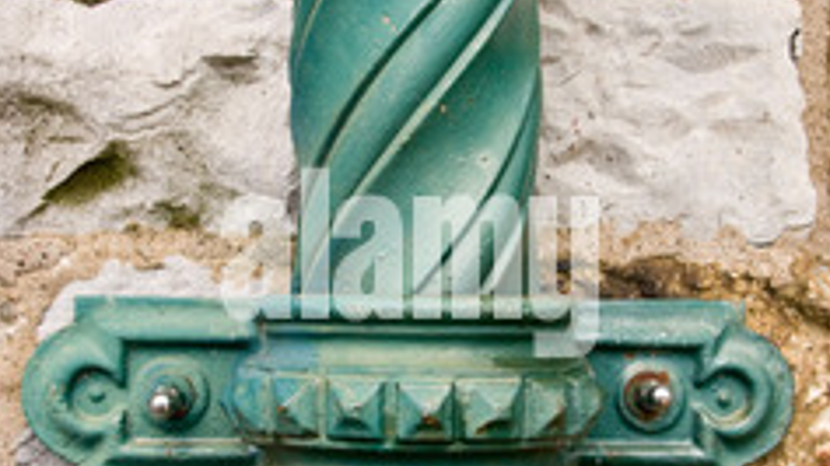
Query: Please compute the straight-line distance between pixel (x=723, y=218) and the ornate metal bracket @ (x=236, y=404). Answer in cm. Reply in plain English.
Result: The ornate metal bracket @ (x=236, y=404) lies at a distance from pixel (x=723, y=218) of about 24.6 cm.
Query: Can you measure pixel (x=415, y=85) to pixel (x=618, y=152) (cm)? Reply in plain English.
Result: The 3D distance between pixel (x=415, y=85) and pixel (x=618, y=152) comes to 16.2 cm.
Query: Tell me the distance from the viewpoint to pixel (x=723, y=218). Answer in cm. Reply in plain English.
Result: Relative to the camera, pixel (x=723, y=218) sits at a depth of 101.4 cm.
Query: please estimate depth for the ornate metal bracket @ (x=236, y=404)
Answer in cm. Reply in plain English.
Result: The ornate metal bracket @ (x=236, y=404) has a depth from the camera of 92.3 cm.
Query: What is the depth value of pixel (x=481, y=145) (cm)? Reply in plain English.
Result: The distance from the camera to pixel (x=481, y=145) comes out to 89.7 cm.
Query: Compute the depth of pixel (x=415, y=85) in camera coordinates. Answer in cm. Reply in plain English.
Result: Measured from the camera, pixel (x=415, y=85) is 88.3 cm away.
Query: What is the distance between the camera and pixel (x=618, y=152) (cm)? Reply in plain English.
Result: Seen from the camera, pixel (x=618, y=152) lies at a depth of 101.5 cm.
